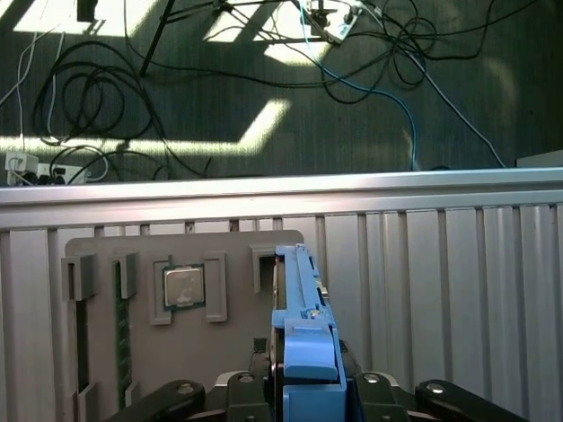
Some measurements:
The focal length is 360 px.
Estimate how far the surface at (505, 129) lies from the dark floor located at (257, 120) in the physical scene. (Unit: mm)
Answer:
Straight line: 884 mm.
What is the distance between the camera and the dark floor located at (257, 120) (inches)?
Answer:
Roughly 46.1 in from the viewpoint.
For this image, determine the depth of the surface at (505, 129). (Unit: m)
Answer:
The camera is 1.254 m from the surface at (505, 129).
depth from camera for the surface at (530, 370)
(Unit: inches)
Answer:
I'd estimate 13.7 in.
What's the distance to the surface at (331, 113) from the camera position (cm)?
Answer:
119.6 cm.
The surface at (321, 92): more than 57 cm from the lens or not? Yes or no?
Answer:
Yes.
